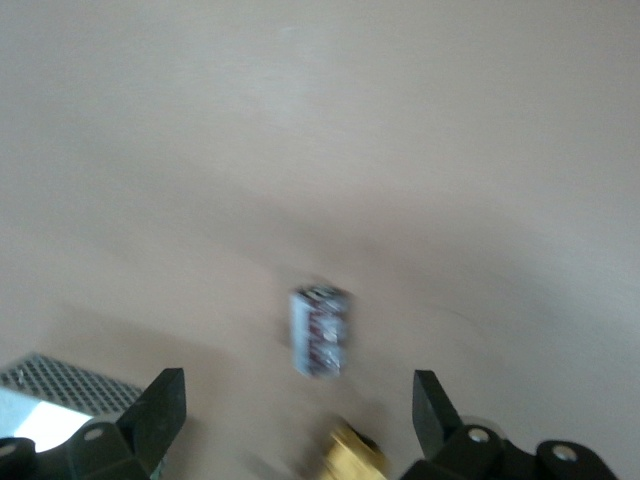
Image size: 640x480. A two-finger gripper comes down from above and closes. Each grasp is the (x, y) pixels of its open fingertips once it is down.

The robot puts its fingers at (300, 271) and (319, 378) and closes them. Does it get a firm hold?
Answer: Yes

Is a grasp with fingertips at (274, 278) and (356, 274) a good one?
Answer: No

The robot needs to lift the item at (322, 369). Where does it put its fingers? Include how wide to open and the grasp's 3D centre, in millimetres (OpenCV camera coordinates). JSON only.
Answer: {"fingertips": [[280, 326], [360, 329]], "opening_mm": 50, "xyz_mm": [-2, 51, 238]}

